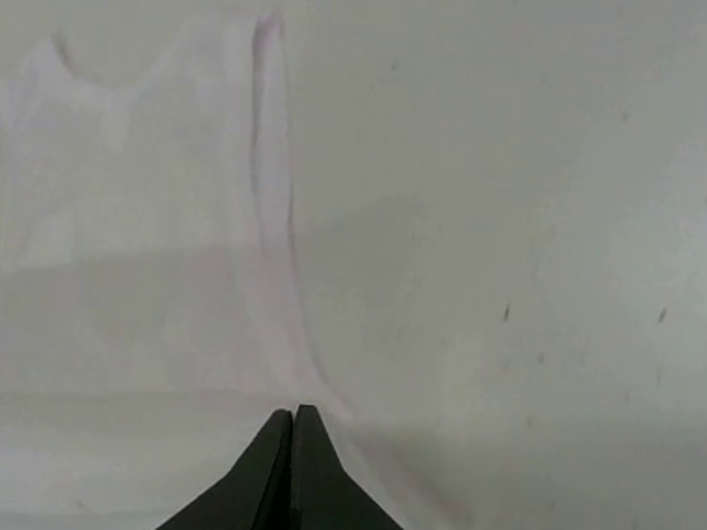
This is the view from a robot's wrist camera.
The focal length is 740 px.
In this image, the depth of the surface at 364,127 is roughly 30.8 cm.
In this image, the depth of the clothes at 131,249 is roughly 35.5 cm.
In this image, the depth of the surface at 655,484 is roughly 24.3 cm.
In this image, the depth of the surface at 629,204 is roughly 25.9 cm.
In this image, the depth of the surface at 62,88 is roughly 38.9 cm.
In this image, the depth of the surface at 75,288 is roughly 36.8 cm.
